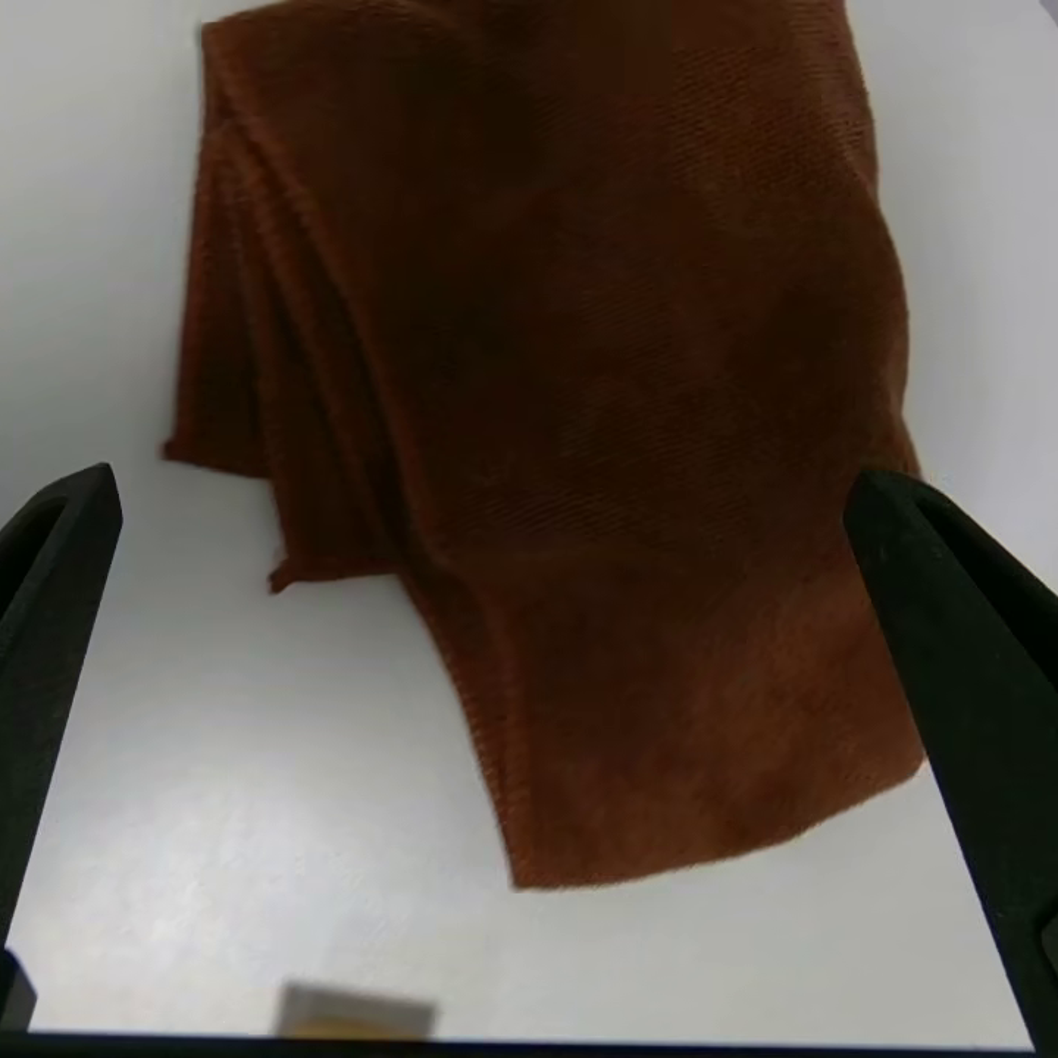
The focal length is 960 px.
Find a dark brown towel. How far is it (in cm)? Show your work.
Pixel: (542, 347)
Edge pixels: (168, 448), (905, 433)
Apparent size = √((905 − 168)² + (448 − 433)²) = 737 px
True size ≈ 15.5 cm
Depth = focal length × true size / apparent size = 960 × 15.5 / 737 = 20.2 cm
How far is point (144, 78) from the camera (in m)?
0.204
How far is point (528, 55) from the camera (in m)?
0.188
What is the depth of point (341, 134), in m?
0.194
